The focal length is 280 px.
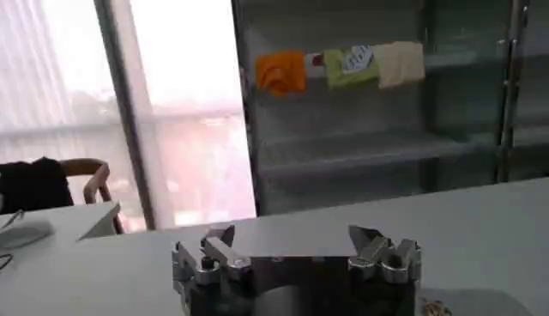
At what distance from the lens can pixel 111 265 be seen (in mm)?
462

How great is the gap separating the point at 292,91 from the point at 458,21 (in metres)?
0.80

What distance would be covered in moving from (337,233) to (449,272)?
0.562 ft

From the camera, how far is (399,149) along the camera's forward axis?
117.9cm

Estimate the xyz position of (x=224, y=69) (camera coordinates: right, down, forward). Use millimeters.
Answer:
(-283, -513, 1568)

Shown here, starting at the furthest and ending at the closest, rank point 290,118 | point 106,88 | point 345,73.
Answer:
point 106,88
point 290,118
point 345,73

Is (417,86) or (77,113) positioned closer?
(417,86)

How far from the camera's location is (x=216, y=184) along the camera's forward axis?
68.28 inches

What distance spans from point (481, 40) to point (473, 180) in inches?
22.47

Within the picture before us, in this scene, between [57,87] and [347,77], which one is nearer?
[347,77]

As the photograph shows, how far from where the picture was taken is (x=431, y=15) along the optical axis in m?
1.34

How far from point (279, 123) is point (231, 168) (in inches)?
17.83

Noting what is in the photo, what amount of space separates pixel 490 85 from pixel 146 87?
1.64 metres

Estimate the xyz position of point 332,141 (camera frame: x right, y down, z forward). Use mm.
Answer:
(286, -102, 1421)

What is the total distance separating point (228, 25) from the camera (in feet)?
4.94

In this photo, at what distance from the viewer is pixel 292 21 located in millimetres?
1368

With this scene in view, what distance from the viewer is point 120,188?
1.75 metres

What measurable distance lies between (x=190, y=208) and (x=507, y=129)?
1634mm

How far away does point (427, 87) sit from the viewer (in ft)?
4.71

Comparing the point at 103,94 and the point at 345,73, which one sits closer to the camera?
the point at 345,73

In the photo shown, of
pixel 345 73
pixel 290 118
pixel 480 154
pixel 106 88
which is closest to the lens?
pixel 345 73

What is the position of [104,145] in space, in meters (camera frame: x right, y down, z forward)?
(-1.024, -0.096, 1.683)

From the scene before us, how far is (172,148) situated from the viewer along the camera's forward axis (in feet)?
5.51
